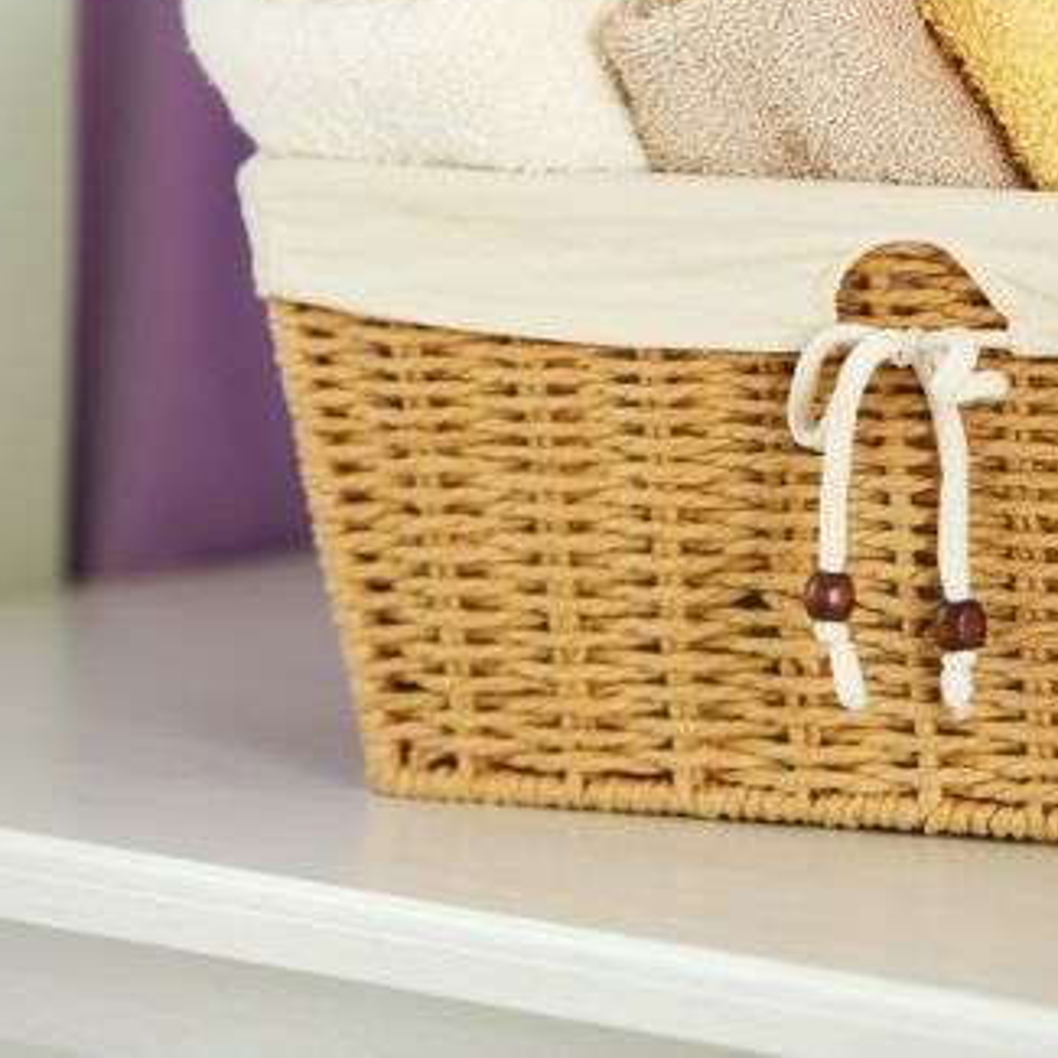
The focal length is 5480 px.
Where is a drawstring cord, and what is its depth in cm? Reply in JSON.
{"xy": [955, 483], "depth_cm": 143.0}
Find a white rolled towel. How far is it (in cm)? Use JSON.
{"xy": [431, 8], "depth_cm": 147.6}
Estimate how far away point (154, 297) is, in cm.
193.2
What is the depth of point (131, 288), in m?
1.937
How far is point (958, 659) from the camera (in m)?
1.441
